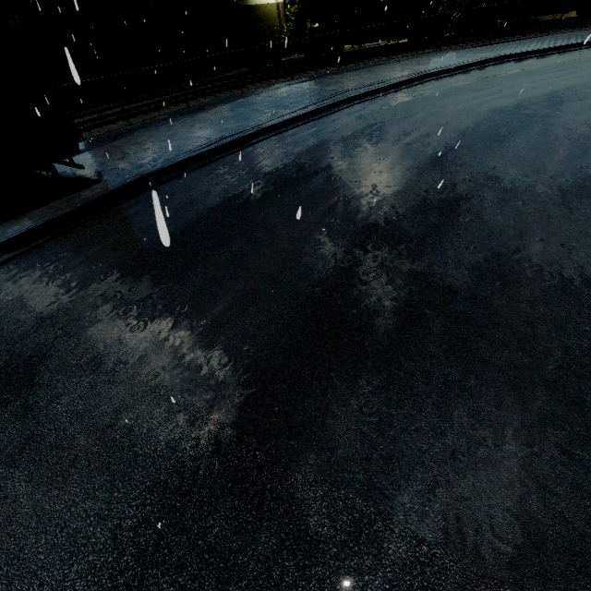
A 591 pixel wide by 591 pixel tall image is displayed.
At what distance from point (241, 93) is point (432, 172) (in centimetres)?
1699

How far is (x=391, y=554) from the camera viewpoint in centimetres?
221

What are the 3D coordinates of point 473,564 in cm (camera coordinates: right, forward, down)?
(127, 212, 193)

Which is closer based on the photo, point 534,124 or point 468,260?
point 468,260

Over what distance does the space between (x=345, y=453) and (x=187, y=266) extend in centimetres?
409

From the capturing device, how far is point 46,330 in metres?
4.55

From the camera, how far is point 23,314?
4.91 metres

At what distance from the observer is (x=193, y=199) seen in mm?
7621

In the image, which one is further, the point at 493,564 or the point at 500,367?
the point at 500,367

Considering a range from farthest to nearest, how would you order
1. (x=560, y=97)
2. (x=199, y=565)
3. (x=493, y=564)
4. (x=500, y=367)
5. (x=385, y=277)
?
1. (x=560, y=97)
2. (x=385, y=277)
3. (x=500, y=367)
4. (x=199, y=565)
5. (x=493, y=564)

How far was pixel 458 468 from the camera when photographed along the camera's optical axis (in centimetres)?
256

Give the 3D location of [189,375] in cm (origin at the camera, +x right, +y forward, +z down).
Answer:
(-129, 361, 98)

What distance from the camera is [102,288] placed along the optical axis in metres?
5.18

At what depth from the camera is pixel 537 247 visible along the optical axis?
15.0ft

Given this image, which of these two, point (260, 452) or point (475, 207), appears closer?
point (260, 452)

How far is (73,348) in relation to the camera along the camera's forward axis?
13.7ft

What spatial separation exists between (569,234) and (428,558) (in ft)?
16.9

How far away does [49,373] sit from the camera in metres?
3.90

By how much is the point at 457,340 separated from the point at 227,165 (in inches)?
328

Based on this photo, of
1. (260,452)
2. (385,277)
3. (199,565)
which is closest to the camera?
(199,565)

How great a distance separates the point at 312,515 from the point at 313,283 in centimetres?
296

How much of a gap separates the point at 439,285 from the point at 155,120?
689 inches

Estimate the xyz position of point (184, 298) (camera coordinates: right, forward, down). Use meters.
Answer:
(-1.77, 4.70, 0.05)
